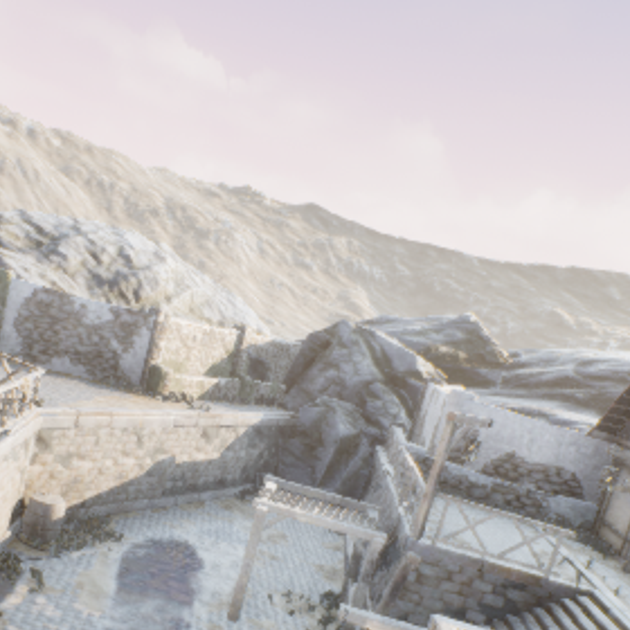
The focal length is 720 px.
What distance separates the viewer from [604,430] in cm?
2207

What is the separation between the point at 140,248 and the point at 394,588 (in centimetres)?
2751

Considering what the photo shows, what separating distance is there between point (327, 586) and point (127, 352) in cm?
1185

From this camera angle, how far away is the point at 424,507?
16.0 metres

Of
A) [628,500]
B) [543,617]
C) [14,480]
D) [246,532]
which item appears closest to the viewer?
[543,617]

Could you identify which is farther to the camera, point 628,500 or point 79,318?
point 79,318

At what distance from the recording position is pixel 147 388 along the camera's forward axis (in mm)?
26632

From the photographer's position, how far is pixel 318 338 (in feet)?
116

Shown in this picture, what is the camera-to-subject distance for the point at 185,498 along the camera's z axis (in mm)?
25110

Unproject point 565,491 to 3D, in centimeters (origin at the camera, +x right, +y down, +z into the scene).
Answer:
(764, 558, 2266)

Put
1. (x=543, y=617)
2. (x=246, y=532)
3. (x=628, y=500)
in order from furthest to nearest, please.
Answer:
1. (x=246, y=532)
2. (x=628, y=500)
3. (x=543, y=617)

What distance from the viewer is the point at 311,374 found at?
34.1 m

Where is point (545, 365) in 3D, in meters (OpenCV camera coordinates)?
(11.95, 3.01, 39.80)

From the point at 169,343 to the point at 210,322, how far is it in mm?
10625

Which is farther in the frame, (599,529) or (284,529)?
(284,529)

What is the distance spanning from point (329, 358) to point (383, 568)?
52.6 feet

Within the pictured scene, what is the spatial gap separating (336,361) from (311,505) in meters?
15.5

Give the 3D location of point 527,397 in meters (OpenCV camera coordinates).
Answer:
(10.05, 4.22, 35.89)

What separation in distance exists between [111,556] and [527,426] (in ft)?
43.5

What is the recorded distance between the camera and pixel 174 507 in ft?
79.8

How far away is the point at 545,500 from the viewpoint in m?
22.3

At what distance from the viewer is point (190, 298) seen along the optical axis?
38745 mm
